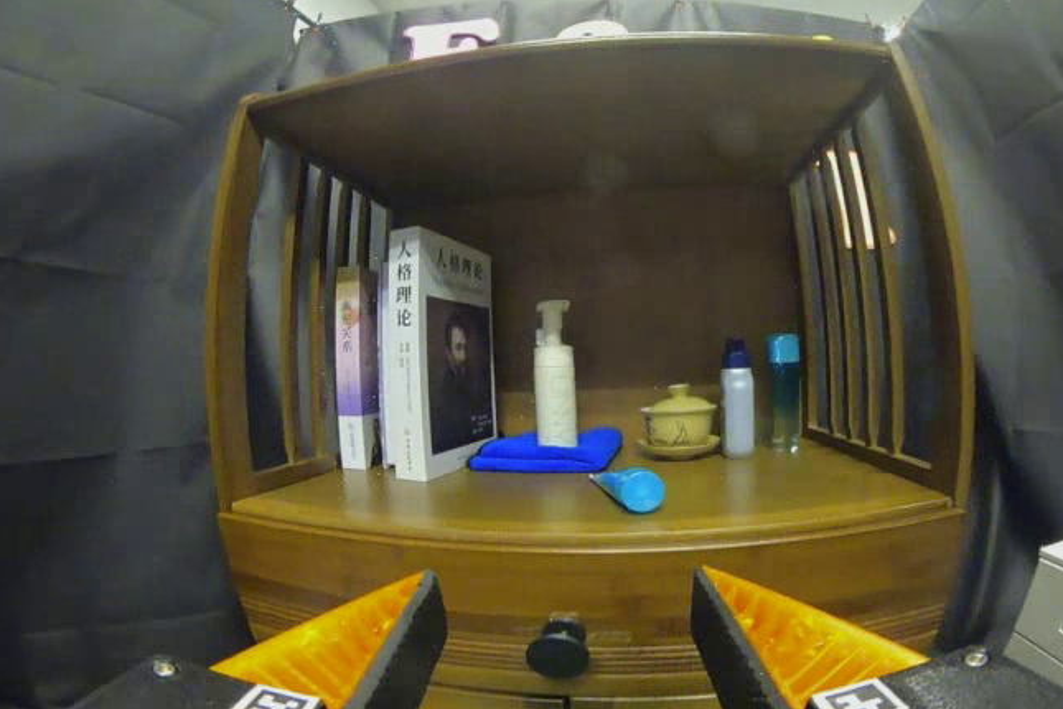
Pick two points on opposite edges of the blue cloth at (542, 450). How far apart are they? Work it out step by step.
Actual span ≈ 14.1 cm
Edge pixels: (478, 450), (618, 450)
Span in pixels = 618 − 478 = 140 px
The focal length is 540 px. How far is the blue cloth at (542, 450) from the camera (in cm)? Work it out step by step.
Distance from the camera = focal length × actual span / span in pixels = 540 × 14.1 / 140 = 54.4 cm
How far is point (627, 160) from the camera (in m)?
0.57
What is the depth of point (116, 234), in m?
0.70
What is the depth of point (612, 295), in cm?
68.0
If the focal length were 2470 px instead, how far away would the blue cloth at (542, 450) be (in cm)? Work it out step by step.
Distance from the camera = focal length × actual span / span in pixels = 2470 × 14.1 / 140 = 248.8 cm
